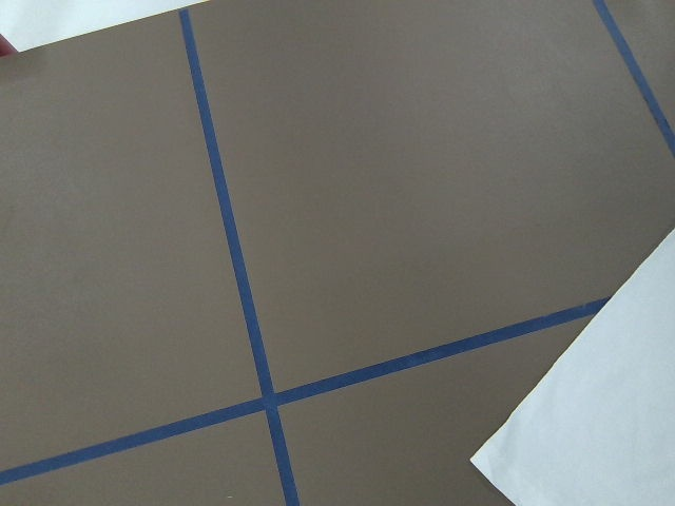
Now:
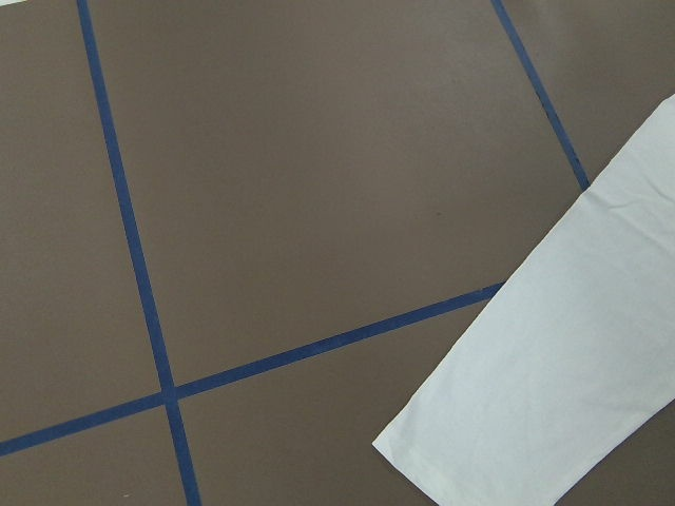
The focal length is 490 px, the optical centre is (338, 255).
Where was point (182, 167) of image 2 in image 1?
[280, 177]
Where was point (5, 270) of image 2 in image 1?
[117, 275]
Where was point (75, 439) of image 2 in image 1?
[182, 439]
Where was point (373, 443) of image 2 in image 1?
[471, 459]
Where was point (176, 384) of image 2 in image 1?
[276, 390]
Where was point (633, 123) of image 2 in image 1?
out of view
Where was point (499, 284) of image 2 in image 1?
[603, 300]
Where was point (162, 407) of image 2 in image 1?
[263, 412]
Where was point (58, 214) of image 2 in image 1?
[164, 223]
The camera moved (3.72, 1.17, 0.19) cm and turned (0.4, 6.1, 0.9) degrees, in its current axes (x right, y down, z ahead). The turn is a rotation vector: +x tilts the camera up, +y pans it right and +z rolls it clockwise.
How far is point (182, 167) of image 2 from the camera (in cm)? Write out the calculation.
In image 1: (280, 177)
Lens distortion: small
With the camera's turn undone = (280, 177) rotated by (-0.4, -6.1, -0.9) degrees = (225, 180)
Parallax in x = 225 - 182 = 43 px
Pixels from centre = 225 - 338 = -113 px
Depth = (focal length · move right - pixels from centre · move ahead) / parallax = (490 · 3.72 - (-113) · 0.19) / 43 = (1822.8 - (-21.47)) / 43 = 1844.27 / 43 = 42.9 cm
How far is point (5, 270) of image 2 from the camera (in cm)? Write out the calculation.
In image 1: (117, 275)
Lens distortion: small
With the camera's turn undone = (117, 275) rotated by (-0.4, -6.1, -0.9) degrees = (51, 284)
Parallax in x = 51 - 5 = 46 px
Pixels from centre = 51 - 338 = -287 px
Depth = (focal length · move right - pixels from centre · move ahead) / parallax = (490 · 3.72 - (-287) · 0.19) / 46 = (1822.8 - (-54.53)) / 46 = 1877.33 / 46 = 40.8 cm
